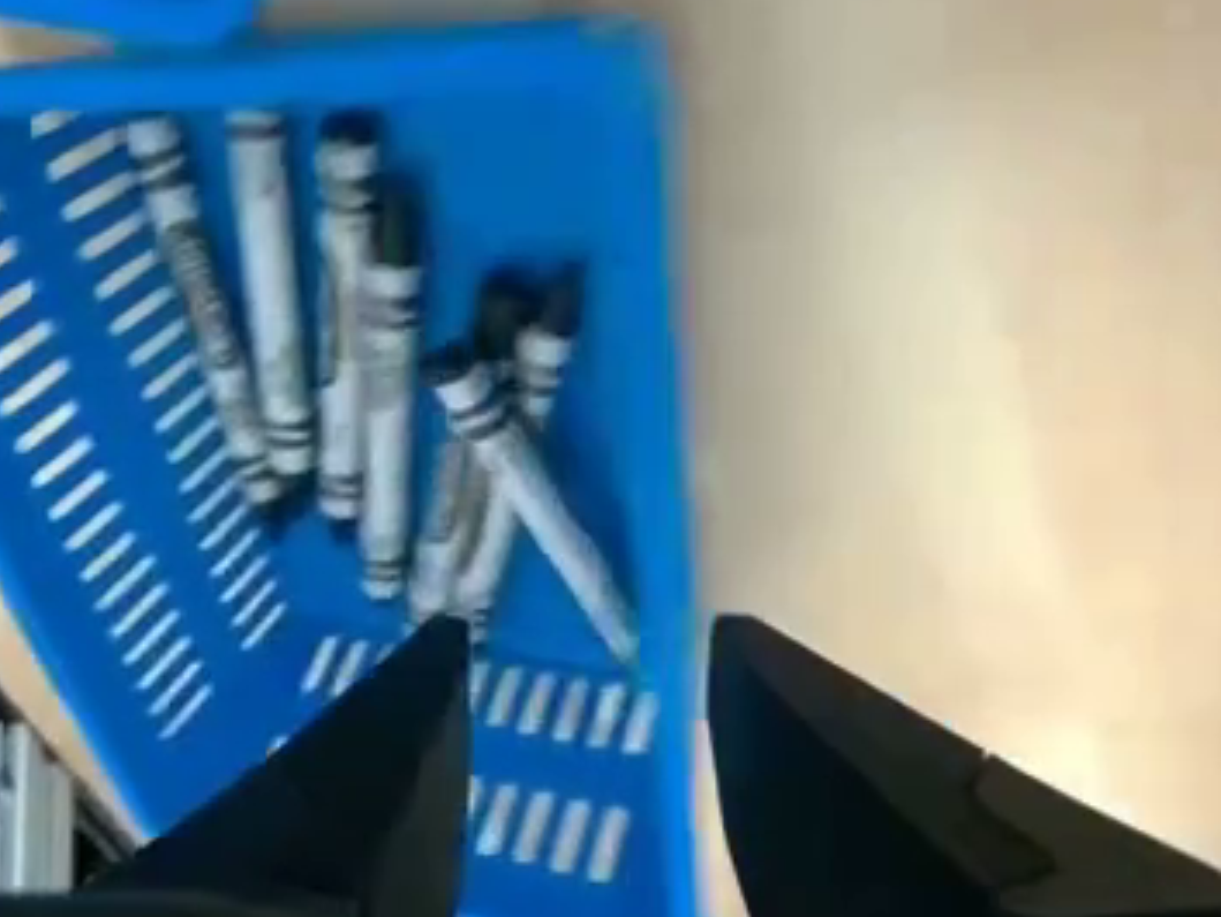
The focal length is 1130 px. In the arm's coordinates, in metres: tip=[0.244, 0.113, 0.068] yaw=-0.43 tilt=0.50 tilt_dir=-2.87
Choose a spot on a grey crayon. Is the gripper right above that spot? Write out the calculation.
Grey crayon: pixel (482, 420)
Spot straight below the gripper: (667, 506)
Gap right in the image ≈ -0.038 m
Gap up in the image ≈ -0.024 m (measured parallel to the ground, though from here the point appears above the landing spot)
Image right, in the arm's axes = (cos(yaw), sin(yaw)) = (cos(-0.43), sin(-0.43)) = (0.909, -0.417)
Image up, in the arm's axes = (-sin(yaw), cos(yaw)) = (0.417, 0.909)
Move = gap right × image right + gap up × image up = -0.038 × (0.909, -0.417) + (-0.024) × (0.417, 0.909) = (-0.045, -0.006) m
Target = tip + move = (0.244, 0.113) + (-0.045, -0.006) = (0.199, 0.107) m
Length of the move = √((-0.045)² + (-0.006)²) = 0.045 m
Lined up (within 0.02 m)? 0.045 ≥ 0.02, so no
